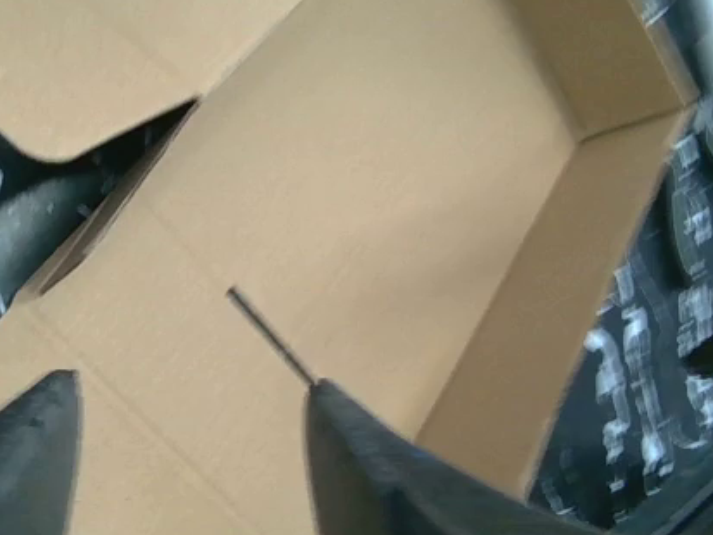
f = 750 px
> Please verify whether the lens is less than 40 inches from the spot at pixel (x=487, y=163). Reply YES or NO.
YES
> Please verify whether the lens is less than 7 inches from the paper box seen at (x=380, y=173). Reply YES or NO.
NO
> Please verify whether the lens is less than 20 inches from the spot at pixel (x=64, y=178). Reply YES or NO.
YES
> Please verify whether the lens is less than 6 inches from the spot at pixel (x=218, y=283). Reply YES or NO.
NO
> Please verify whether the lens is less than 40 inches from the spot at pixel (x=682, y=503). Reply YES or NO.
YES
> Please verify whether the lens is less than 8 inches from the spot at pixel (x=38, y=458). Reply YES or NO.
YES
